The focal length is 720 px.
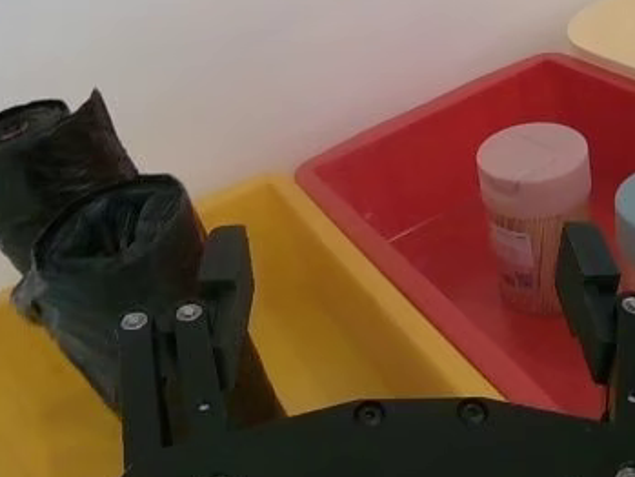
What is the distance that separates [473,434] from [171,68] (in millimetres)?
319

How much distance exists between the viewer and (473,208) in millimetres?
432

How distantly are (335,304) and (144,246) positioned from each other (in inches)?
7.74

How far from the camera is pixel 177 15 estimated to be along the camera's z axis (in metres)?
0.380

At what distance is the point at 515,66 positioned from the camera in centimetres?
42.1

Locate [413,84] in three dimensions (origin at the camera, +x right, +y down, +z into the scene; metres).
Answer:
(0.064, -0.102, 0.465)

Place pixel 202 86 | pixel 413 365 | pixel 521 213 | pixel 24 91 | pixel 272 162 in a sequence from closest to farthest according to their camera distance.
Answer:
1. pixel 413 365
2. pixel 521 213
3. pixel 24 91
4. pixel 202 86
5. pixel 272 162

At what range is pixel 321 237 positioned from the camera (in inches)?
12.96

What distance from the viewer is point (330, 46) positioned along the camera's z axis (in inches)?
16.81

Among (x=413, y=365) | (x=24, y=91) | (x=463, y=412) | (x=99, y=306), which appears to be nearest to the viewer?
(x=463, y=412)

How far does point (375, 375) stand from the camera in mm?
343

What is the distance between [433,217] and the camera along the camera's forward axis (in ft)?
1.407

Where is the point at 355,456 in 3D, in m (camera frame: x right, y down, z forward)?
(0.006, 0.034, 0.115)

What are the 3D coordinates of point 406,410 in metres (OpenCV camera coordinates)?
(0.015, 0.029, 0.122)

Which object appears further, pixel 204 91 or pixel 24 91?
pixel 204 91

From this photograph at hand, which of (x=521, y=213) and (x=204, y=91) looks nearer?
(x=521, y=213)

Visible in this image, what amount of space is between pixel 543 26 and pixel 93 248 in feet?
1.313

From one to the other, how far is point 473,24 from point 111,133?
0.916 ft

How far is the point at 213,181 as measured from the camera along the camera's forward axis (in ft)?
1.407

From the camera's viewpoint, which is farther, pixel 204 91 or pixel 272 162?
pixel 272 162

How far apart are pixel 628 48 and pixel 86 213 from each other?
0.425 metres

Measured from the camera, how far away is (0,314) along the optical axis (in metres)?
0.366

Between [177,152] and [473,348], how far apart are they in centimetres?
22.8
